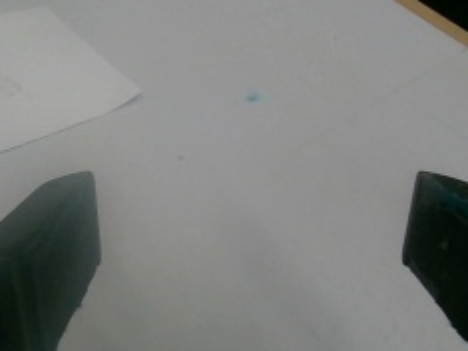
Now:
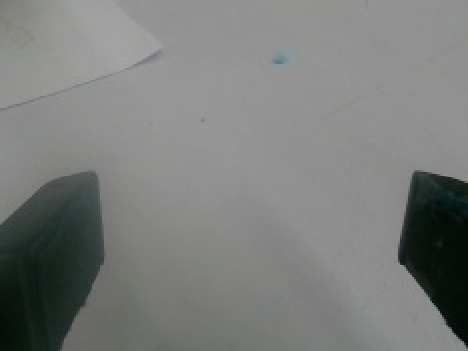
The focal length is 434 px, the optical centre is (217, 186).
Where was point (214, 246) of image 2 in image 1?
[191, 277]
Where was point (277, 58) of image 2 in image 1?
[251, 96]
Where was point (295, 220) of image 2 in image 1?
[269, 249]
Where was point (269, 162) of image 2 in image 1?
[244, 195]
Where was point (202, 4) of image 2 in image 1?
[178, 49]
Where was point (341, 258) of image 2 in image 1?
[314, 283]
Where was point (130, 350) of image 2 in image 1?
out of view
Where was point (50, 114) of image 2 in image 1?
[36, 159]
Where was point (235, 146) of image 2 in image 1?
[211, 181]
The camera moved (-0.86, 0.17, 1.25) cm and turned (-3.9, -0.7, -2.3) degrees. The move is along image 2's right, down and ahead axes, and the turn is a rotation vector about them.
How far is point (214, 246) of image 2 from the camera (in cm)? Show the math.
In image 1: (191, 277)
Lens distortion: small
Without the rotation = (191, 277) rotated by (3.9, 0.7, 2.3) degrees = (194, 246)
Shift in x = 194 - 214 = -20 px
Pixels from centre = 194 - 217 = -23 px
Depth = (focal length · move right - pixels from centre · move ahead) / shift = (434 · (-0.86) - (-23) · 1.25) / (-20) = (-373.24 - (-28.75)) / (-20) = -344.49 / (-20) = 17.2 cm
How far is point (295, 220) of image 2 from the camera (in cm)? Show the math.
In image 1: (269, 249)
Lens distortion: small
Without the rotation = (269, 249) rotated by (3.9, 0.7, 2.3) degrees = (272, 221)
Shift in x = 272 - 295 = -23 px
Pixels from centre = 272 - 217 = 55 px
Depth = (focal length · move right - pixels from centre · move ahead) / shift = (434 · (-0.86) - 55 · 1.25) / (-23) = (-373.24 - 68.75) / (-23) = -441.99 / (-23) = 19.2 cm
